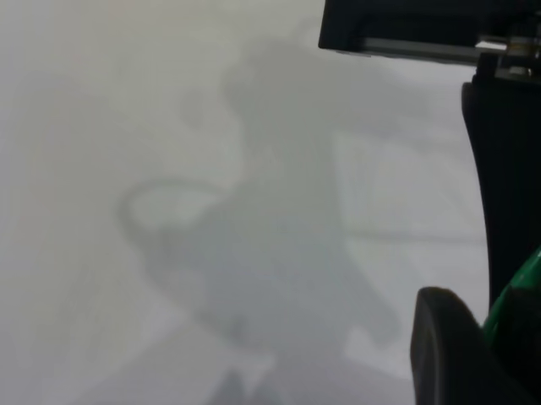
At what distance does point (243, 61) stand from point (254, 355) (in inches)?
8.34

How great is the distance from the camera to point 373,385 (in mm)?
300

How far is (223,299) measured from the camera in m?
0.297

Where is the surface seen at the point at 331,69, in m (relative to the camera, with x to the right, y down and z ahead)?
(0.042, -0.106, 0.396)

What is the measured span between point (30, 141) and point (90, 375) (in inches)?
5.66

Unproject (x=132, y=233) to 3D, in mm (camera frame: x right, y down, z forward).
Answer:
(-84, 14, 302)

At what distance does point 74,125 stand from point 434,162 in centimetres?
24.9

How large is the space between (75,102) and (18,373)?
16.7cm

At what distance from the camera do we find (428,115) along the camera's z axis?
15.82 inches

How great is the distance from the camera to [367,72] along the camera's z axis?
0.405m

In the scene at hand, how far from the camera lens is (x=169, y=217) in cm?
31.2

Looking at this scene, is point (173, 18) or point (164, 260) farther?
point (173, 18)

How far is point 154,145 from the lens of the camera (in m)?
0.332

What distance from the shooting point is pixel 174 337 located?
282mm

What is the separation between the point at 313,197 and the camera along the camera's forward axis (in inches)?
13.52

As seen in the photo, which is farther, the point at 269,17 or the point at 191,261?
the point at 269,17

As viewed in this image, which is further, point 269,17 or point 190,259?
point 269,17

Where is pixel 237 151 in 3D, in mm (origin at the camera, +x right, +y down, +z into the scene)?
(-26, -38, 345)

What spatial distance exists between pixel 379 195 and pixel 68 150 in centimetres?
20.3

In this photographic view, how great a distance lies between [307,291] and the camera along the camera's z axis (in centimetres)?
31.3

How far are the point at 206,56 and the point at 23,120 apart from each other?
0.130m
